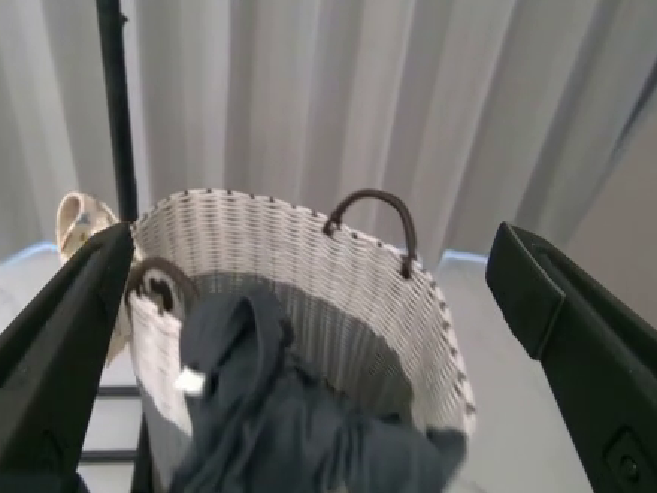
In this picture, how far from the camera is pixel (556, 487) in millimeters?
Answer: 910 millimeters
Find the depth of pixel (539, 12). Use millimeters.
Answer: 1123 millimeters
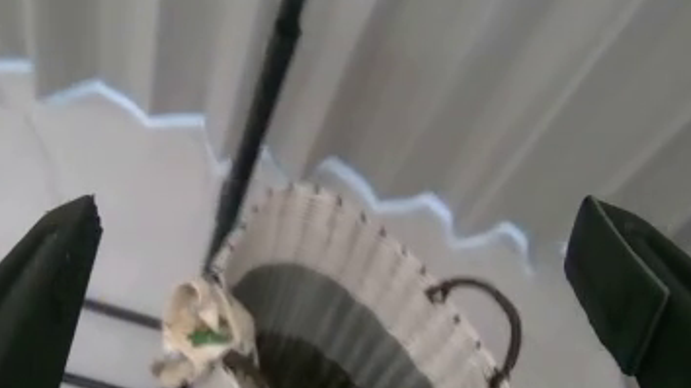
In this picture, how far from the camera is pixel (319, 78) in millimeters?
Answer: 1267 millimeters
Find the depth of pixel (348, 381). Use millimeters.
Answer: 1008 millimeters
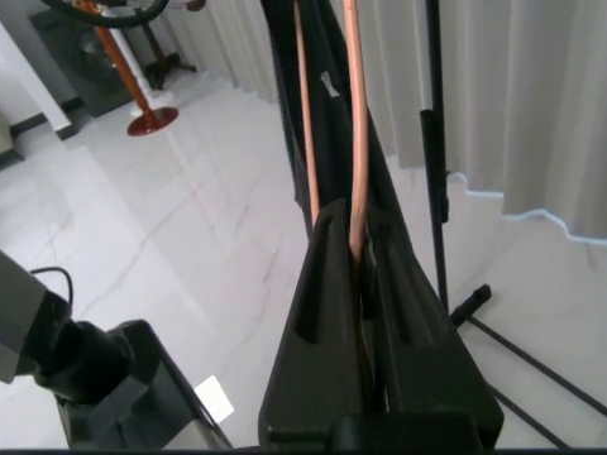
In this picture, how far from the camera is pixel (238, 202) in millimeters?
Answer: 2045 millimeters
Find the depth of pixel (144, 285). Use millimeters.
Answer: 1813 millimeters
